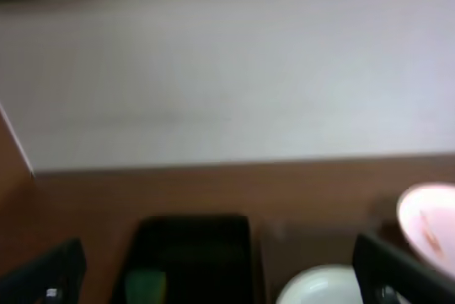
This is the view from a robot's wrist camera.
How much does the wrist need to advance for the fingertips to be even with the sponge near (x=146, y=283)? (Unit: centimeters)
About 18.0 centimetres along the axis.
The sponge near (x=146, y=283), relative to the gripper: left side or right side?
For the sponge near (x=146, y=283), it's left.
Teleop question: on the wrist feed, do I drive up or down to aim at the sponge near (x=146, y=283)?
In the picture, down.
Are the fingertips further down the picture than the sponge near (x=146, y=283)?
No.
